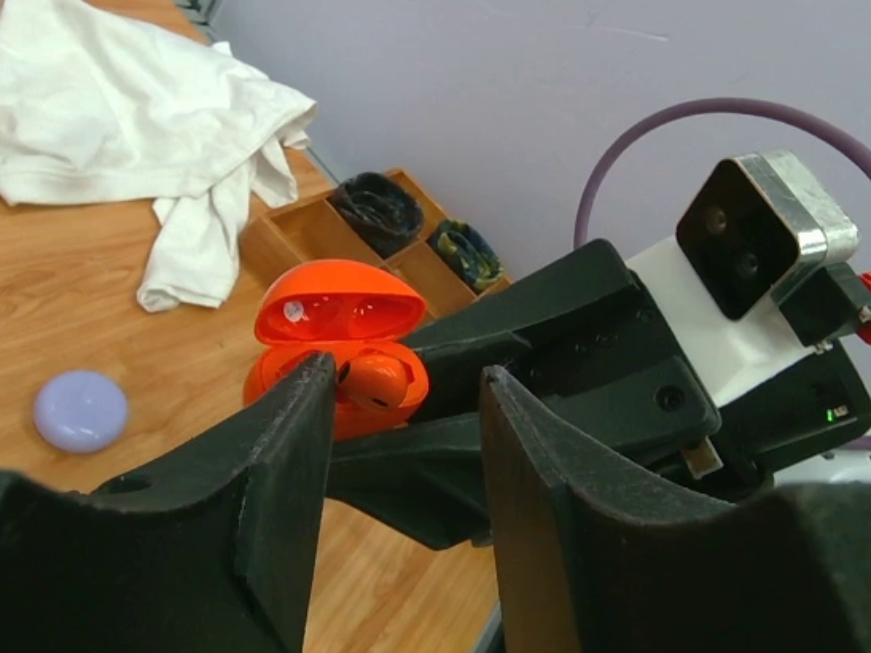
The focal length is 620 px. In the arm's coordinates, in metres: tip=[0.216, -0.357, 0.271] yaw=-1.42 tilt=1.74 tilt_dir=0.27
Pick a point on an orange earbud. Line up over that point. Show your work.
Orange earbud: at (373, 379)
Going straight down, the gripper lands at: (373, 404)
Error right in the picture ≈ -0.002 m
Error up in the picture ≈ 0.004 m
Picture right, in the arm's axes = (cos(yaw), sin(yaw)) = (cos(-1.42), sin(-1.42)) = (0.150, -0.989)
Picture up, in the arm's axes = (-sin(yaw), cos(yaw)) = (0.989, 0.150)
Move = error right × picture right + error up × picture up = -0.002 × (0.150, -0.989) + 0.004 × (0.989, 0.150) = (0.004, 0.003) m
New position = tip + move = (0.216, -0.357) + (0.004, 0.003) = (0.220, -0.354) m
Length of the move = √(0.004² + 0.003²) = 0.005 m
Lined up to begin with (within 0.02 m)? 0.005 < 0.02, so yes
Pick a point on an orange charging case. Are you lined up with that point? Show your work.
Orange charging case: at (341, 308)
Going straight down, the gripper lands at: (373, 404)
Error right in the picture ≈ -0.017 m
Error up in the picture ≈ 0.018 m
Picture right, in the arm's axes = (cos(yaw), sin(yaw)) = (cos(-1.42), sin(-1.42)) = (0.150, -0.989)
Picture up, in the arm's axes = (-sin(yaw), cos(yaw)) = (0.989, 0.150)
Move = error right × picture right + error up × picture up = -0.017 × (0.150, -0.989) + 0.018 × (0.989, 0.150) = (0.015, 0.020) m
New position = tip + move = (0.216, -0.357) + (0.015, 0.020) = (0.231, -0.337) m
Length of the move = √(0.015² + 0.020²) = 0.025 m
Lined up (within 0.02 m)? 0.025 ≥ 0.02, so no
